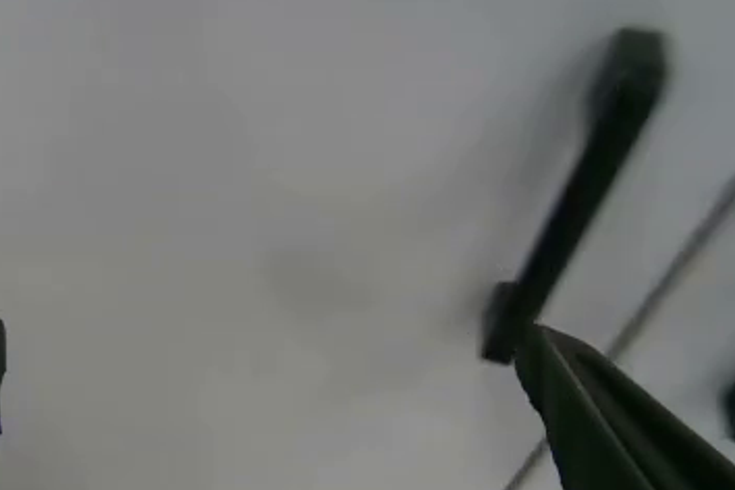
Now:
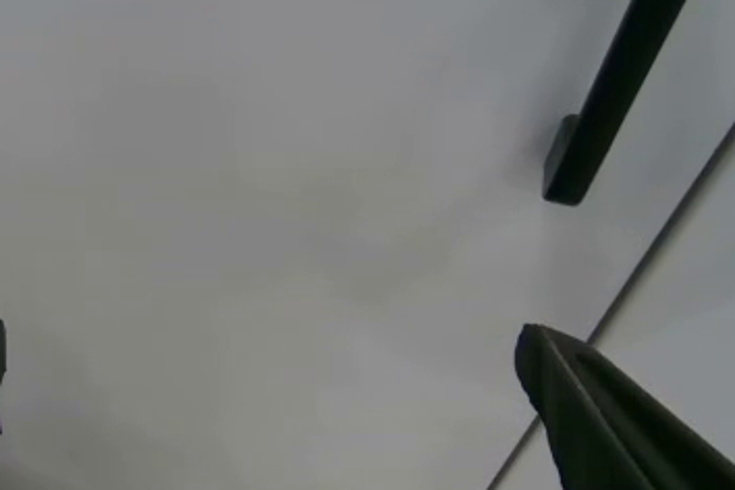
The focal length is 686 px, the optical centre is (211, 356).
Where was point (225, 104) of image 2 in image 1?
[183, 249]
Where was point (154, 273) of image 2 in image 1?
[117, 379]
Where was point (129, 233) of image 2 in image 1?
[93, 345]
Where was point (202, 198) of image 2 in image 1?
[162, 322]
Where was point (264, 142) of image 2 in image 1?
[221, 281]
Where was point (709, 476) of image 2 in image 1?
on the gripper
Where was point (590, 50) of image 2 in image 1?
[518, 234]
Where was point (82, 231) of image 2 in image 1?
[47, 339]
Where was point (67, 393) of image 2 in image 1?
[33, 472]
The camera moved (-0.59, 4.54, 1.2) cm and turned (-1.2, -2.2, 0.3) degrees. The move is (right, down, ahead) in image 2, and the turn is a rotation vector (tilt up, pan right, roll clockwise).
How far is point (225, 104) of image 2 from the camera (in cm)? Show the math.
In image 1: (183, 249)
Lens distortion: small
Without the rotation = (183, 249) rotated by (1.2, 2.2, -0.3) degrees = (209, 234)
Parallax in y = 234 − 104 = 130 px
Pixels from centre = 234 − 356 = -122 px
Depth = (focal length × move down − pixels from centre × move ahead) / parallax = (686 × 4.54 − (-122) × 1.2) / 130 = (3114.44 − (-146.4)) / 130 = 3260.84 / 130 = 25.1 cm
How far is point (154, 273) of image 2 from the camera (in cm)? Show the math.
In image 1: (117, 379)
Lens distortion: small
Without the rotation = (117, 379) rotated by (1.2, 2.2, -0.3) degrees = (144, 365)
Parallax in y = 365 − 273 = 92 px
Pixels from centre = 365 − 356 = 9 px
Depth = (focal length × move down − pixels from centre × move ahead) / parallax = (686 × 4.54 − 9 × 1.2) / 92 = (3114.44 − 10.8) / 92 = 3103.64 / 92 = 33.7 cm
